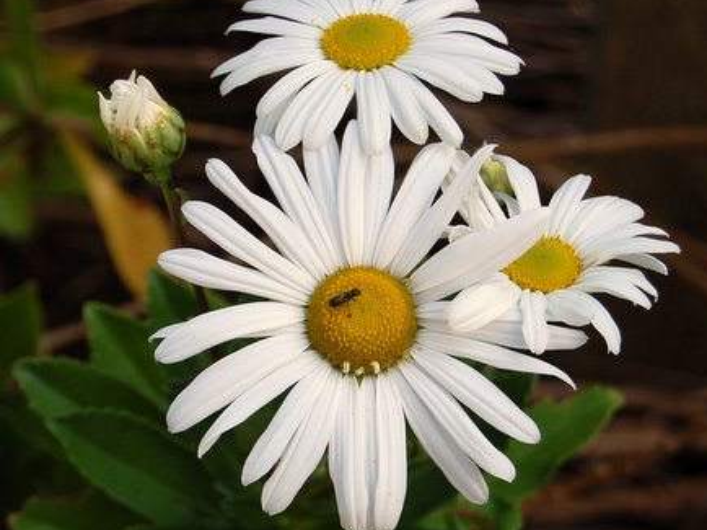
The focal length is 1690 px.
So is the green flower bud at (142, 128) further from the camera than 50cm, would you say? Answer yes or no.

no

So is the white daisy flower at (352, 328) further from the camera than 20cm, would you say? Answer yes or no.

yes

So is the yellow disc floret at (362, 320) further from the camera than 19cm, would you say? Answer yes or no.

yes

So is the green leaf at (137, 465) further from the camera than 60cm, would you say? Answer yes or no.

no

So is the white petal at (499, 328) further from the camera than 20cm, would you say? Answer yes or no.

yes

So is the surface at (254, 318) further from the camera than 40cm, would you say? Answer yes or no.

no

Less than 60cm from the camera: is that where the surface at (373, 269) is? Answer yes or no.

yes

